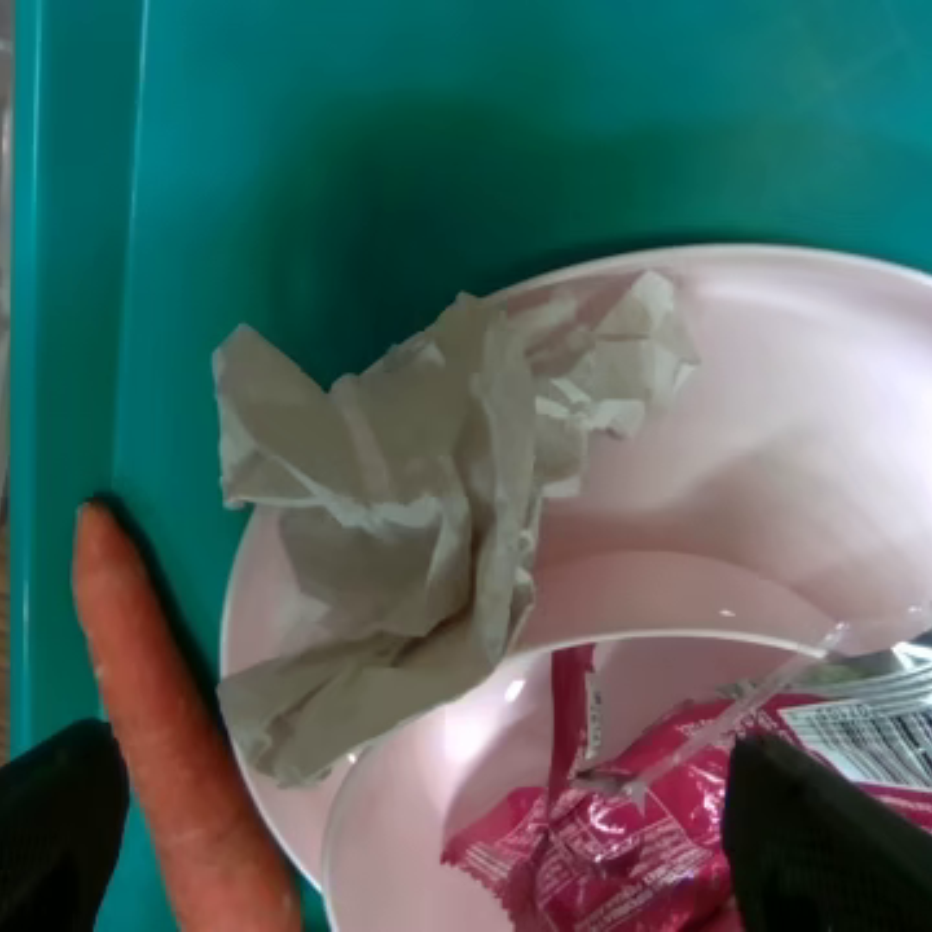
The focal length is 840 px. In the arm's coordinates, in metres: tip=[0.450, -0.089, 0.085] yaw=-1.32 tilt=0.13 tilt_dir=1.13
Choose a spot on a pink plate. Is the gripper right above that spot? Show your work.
Pink plate: pixel (899, 456)
Going straight down, the gripper lands at: (432, 679)
Offset right in the image ≈ 0.078 m
Offset up in the image ≈ 0.014 m
Image right, in the arm's axes = (cos(yaw), sin(yaw)) = (cos(-1.32), sin(-1.32)) = (0.248, -0.969)
Image up, in the arm's axes = (-sin(yaw), cos(yaw)) = (0.969, 0.248)
Move = offset right × image right + offset up × image up = 0.078 × (0.248, -0.969) + 0.014 × (0.969, 0.248) = (0.033, -0.072) m
Goal = tip + move = (0.450, -0.089) + (0.033, -0.072) = (0.483, -0.161) m
Distance to move = √(0.033² + (-0.072)²) = 0.079 m
Lined up (within 0.02 m)? 0.079 ≥ 0.02, so no
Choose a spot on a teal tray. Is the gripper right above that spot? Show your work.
Teal tray: pixel (306, 164)
Going straight down, the gripper lands at: (432, 679)
Offset right in the image ≈ -0.031 m
Offset up in the image ≈ 0.062 m
Image right, in the arm's axes = (cos(yaw), sin(yaw)) = (cos(-1.32), sin(-1.32)) = (0.248, -0.969)
Image up, in the arm's axes = (-sin(yaw), cos(yaw)) = (0.969, 0.248)
Move = offset right × image right + offset up × image up = -0.031 × (0.248, -0.969) + 0.062 × (0.969, 0.248) = (0.052, 0.045) m
Goal = tip + move = (0.450, -0.089) + (0.052, 0.045) = (0.502, -0.044) m
Distance to move = √(0.052² + 0.045²) = 0.069 m
Lined up (within 0.02 m)? 0.069 ≥ 0.02, so no
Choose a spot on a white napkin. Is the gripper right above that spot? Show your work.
White napkin: pixel (405, 464)
Going straight down, the gripper lands at: (432, 679)
Offset right in the image ≈ -0.005 m
Offset up in the image ≈ 0.025 m
Image right, in the arm's axes = (cos(yaw), sin(yaw)) = (cos(-1.32), sin(-1.32)) = (0.248, -0.969)
Image up, in the arm's axes = (-sin(yaw), cos(yaw)) = (0.969, 0.248)
Move = offset right × image right + offset up × image up = -0.005 × (0.248, -0.969) + 0.025 × (0.969, 0.248) = (0.023, 0.011) m
Goal = tip + move = (0.450, -0.089) + (0.023, 0.011) = (0.473, -0.078) m
Distance to move = √(0.023² + 0.011²) = 0.025 m
Lined up (within 0.02 m)? 0.025 ≥ 0.02, so no
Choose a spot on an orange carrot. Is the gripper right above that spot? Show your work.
Orange carrot: pixel (231, 891)
Going straight down, the gripper lands at: (432, 679)
Offset right in the image ≈ -0.051 m
Offset up in the image ≈ -0.097 m
Image right, in the arm's axes = (cos(yaw), sin(yaw)) = (cos(-1.32), sin(-1.32)) = (0.248, -0.969)
Image up, in the arm's axes = (-sin(yaw), cos(yaw)) = (0.969, 0.248)
Move = offset right × image right + offset up × image up = -0.051 × (0.248, -0.969) + (-0.097) × (0.969, 0.248) = (-0.107, 0.025) m
Goal = tip + move = (0.450, -0.089) + (-0.107, 0.025) = (0.343, -0.064) m
Distance to move = √((-0.107)² + 0.025²) = 0.110 m
Lined up (within 0.02 m)? 0.110 ≥ 0.02, so no
